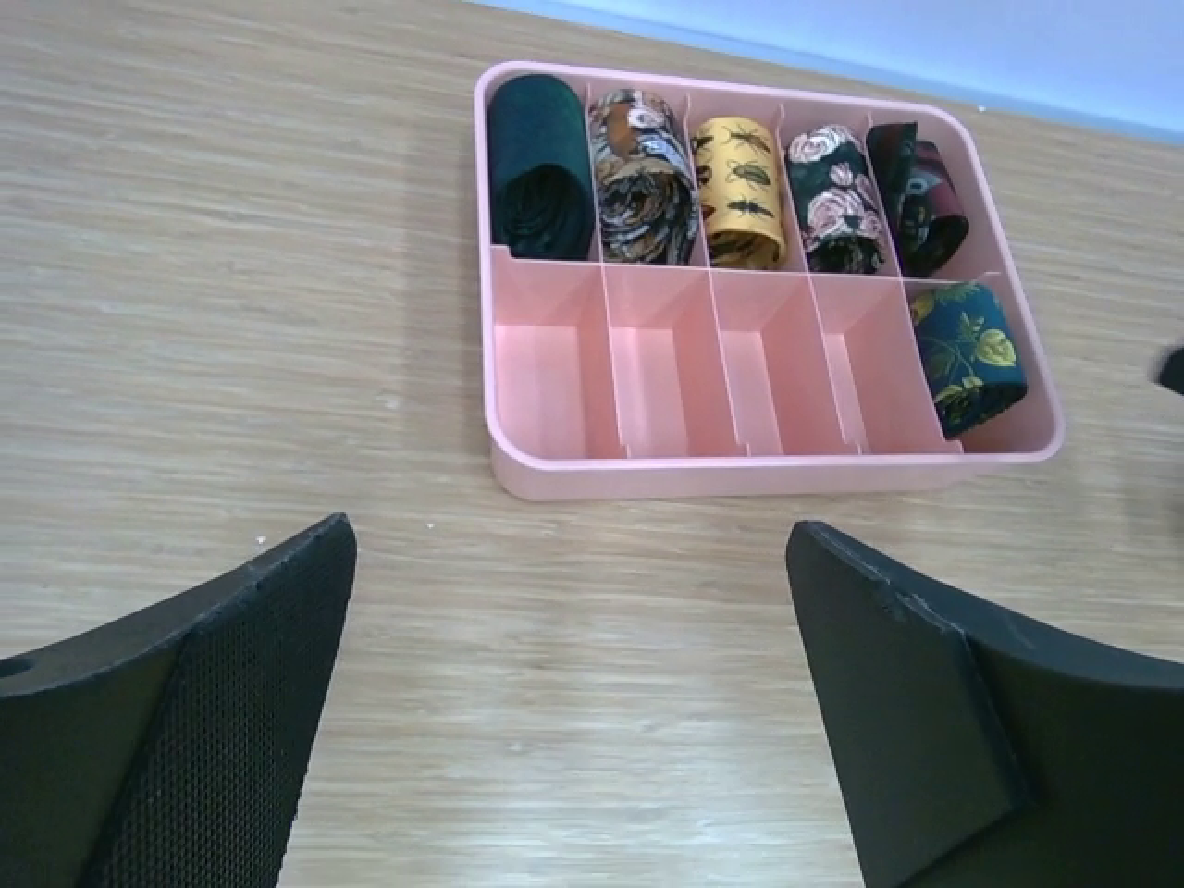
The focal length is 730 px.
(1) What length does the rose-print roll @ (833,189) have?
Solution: About 8.5 cm, I think.
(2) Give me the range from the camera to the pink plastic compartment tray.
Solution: Somewhere near 40.6 cm.
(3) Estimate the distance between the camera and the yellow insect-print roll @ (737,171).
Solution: Roughly 40.5 cm from the viewpoint.
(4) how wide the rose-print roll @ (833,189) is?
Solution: Just about 4.5 cm.
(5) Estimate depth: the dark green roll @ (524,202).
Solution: It's 41.3 cm away.
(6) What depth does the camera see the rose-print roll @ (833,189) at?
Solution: Close to 40.2 cm.
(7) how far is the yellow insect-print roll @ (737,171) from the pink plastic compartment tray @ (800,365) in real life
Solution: approx 11.4 cm
